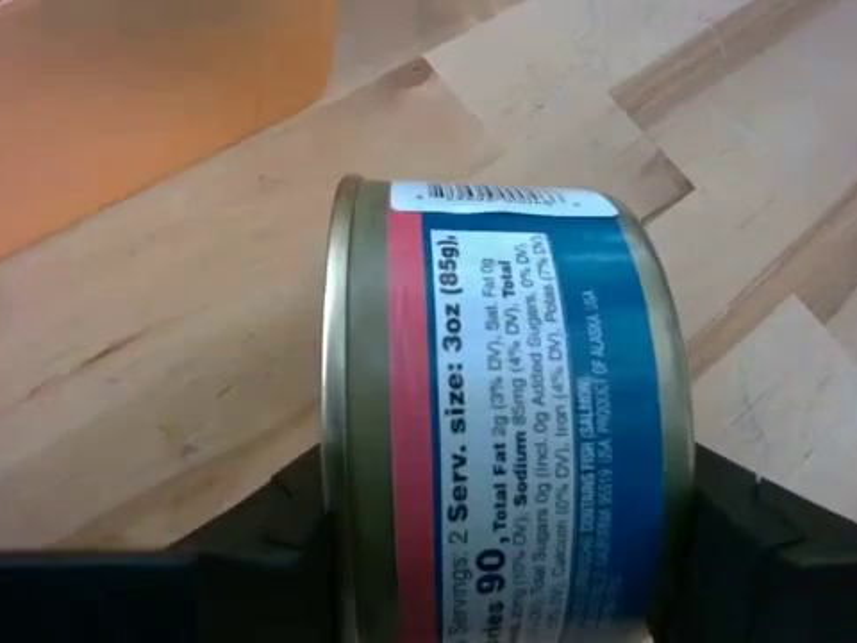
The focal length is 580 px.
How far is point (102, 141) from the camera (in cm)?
14.1
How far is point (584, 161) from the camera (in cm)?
18.1
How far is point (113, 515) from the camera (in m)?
0.133
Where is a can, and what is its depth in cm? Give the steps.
Position in the image: (509, 445)
Endpoints: (322, 409), (690, 409)
Size in the image = 690 - 322 = 368 px
Real size ≈ 4.5 cm
Depth = focal length · real size / size in the image = 580 · 4.5 / 368 = 7.1 cm
